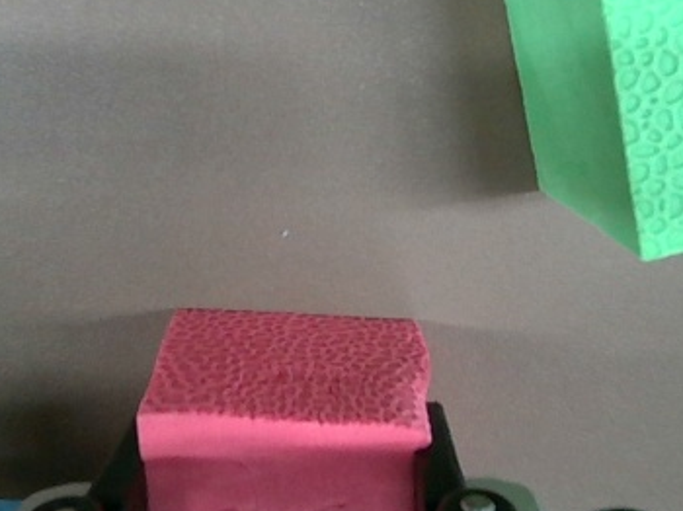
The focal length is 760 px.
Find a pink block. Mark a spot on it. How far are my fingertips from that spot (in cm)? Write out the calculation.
Where the fingertips would meet: pixel (288, 440), depth ≈ 16.4 cm
Pink block: pixel (283, 424), depth ≈ 13.2 cm
Forward = object depth − fingertip depth = 13.2 − 16.4 = -3.2 cm
Right of the fingertips ≈ 0.1 cm
Down from the fingertips ≈ -1.4 cm
Distance = √(forward² + right² + down²) = √((-3.2)² + 0.1² + (-1.4)²) = 3.5 cm
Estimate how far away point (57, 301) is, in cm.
18.7
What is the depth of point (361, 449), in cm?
13.3
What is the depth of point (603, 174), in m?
0.136
